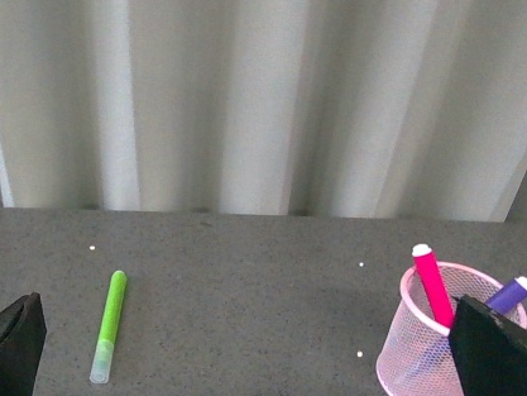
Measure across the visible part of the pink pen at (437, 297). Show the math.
Physical size ≈ 6.2 cm
Endpoints: (419, 244), (447, 326)
Size in pixels = √((447 - 419)² + (326 - 244)²) = 87 px
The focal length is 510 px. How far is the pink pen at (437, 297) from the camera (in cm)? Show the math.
Depth = focal length × physical size / size in pixels = 510 × 6.2 / 87 = 36.3 cm
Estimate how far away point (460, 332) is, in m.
0.097
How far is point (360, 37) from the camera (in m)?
0.556
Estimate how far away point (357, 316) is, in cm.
50.2
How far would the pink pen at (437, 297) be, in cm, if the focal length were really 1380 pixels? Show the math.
Depth = focal length × physical size / size in pixels = 1380 × 6.2 / 87 = 98.3 cm
